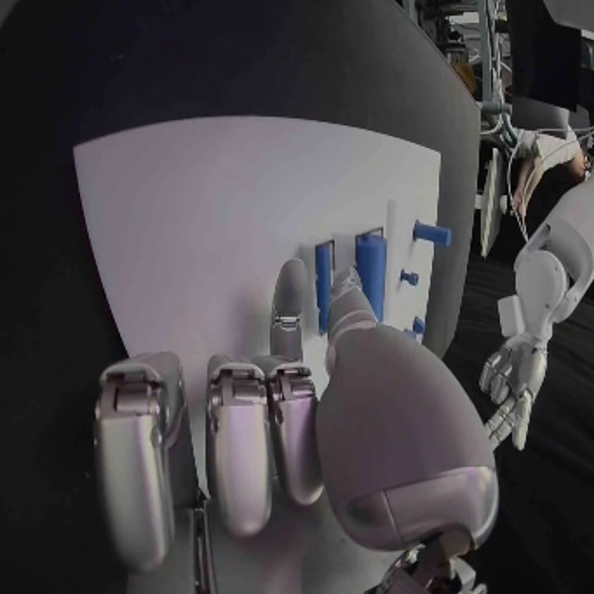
[request] Pixel (457, 303) or pixel (227, 312): which one is nearer the camera?
A) pixel (227, 312)
B) pixel (457, 303)
[reply] A
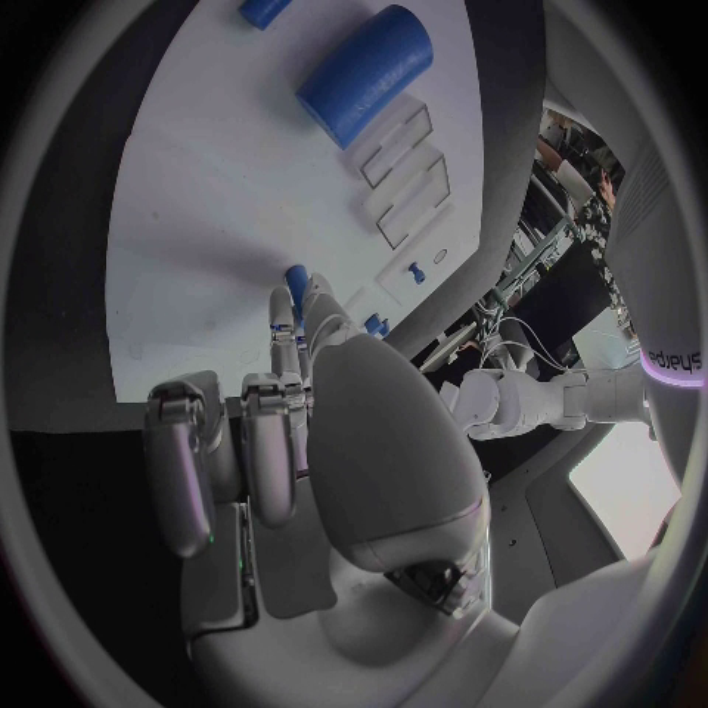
[request] Pixel (292, 152) or pixel (232, 307): which one is nearer the camera?
A) pixel (232, 307)
B) pixel (292, 152)
[reply] B
